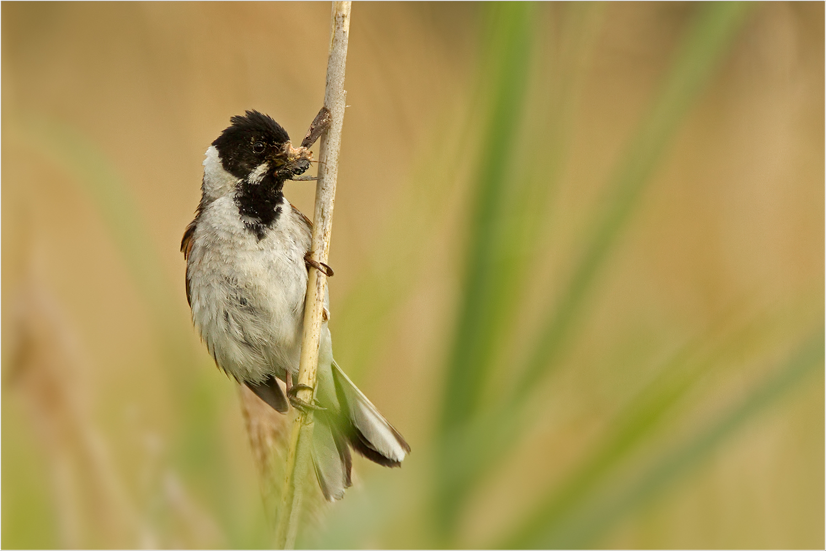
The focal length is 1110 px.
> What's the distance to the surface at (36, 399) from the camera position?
The depth of the surface at (36, 399) is 33.4 cm.
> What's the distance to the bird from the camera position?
The depth of the bird is 36.5 cm.
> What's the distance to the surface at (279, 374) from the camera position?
The depth of the surface at (279, 374) is 39.9 cm.
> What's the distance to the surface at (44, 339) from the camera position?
The depth of the surface at (44, 339) is 33.7 cm.
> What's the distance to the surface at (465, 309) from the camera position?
The depth of the surface at (465, 309) is 26.5 cm.
